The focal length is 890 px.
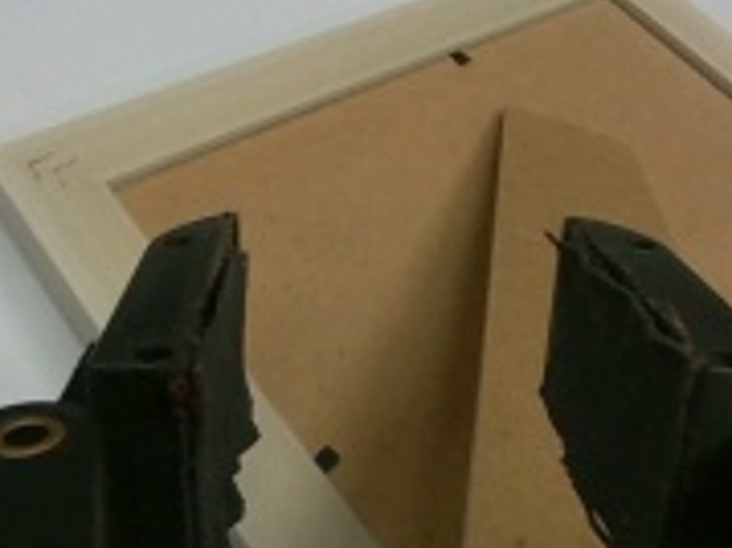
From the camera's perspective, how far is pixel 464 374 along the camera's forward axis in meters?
0.219

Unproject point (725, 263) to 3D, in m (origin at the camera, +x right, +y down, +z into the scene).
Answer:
(0.102, -0.003, 0.258)

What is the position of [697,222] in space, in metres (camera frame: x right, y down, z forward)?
(0.097, -0.015, 0.266)

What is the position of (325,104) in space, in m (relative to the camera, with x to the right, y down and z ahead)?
(-0.012, -0.050, 0.261)

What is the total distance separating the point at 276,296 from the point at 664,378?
0.149 metres

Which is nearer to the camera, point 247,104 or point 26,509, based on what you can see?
point 26,509

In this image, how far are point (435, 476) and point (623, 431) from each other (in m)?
0.119

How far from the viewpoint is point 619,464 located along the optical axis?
0.087 meters

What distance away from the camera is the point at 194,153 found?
0.236m

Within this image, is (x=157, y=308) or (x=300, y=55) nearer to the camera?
(x=157, y=308)

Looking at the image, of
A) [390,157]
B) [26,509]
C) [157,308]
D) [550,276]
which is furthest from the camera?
[390,157]

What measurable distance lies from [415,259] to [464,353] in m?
0.029

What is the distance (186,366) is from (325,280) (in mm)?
150

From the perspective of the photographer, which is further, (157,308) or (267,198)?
(267,198)

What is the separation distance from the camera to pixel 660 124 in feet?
0.950

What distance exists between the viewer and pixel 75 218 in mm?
213

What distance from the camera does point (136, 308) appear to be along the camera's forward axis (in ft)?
0.280

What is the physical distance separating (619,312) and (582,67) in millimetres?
228

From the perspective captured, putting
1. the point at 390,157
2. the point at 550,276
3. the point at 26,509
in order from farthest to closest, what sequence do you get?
1. the point at 390,157
2. the point at 550,276
3. the point at 26,509

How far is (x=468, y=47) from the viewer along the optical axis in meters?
0.291

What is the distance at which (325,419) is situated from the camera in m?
0.203

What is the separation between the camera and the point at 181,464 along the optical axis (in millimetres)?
76

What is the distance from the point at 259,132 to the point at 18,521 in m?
0.196
